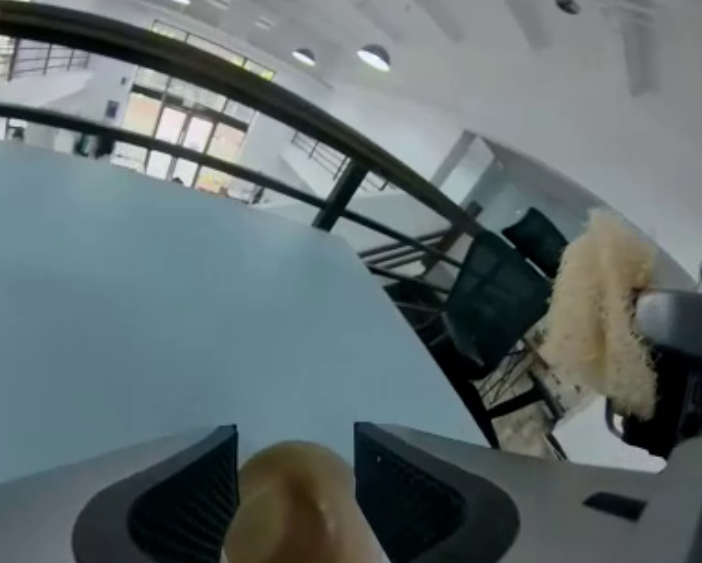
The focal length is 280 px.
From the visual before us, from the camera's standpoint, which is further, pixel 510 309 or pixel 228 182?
pixel 228 182

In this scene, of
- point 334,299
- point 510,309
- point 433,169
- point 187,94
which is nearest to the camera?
point 334,299

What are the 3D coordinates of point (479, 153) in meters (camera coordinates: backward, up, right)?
(-4.653, 2.255, 2.330)

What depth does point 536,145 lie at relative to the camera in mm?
3156

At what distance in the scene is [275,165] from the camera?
6.530m

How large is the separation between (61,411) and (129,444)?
6.0cm

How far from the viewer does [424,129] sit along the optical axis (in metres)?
4.438

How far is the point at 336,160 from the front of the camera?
18.258ft

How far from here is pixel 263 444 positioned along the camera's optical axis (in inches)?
8.74

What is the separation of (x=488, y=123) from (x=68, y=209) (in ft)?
15.238

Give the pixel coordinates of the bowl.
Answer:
[297, 536]

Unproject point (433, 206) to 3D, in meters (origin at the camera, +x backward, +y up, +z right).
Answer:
(-1.093, 0.296, 0.331)

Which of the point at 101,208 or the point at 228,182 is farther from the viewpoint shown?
the point at 228,182

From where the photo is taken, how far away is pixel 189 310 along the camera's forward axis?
0.285m

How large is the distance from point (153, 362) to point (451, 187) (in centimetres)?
540.4

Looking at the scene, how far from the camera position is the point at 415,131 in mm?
4575

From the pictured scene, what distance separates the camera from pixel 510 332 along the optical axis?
1.185m

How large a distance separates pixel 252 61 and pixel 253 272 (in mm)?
7730
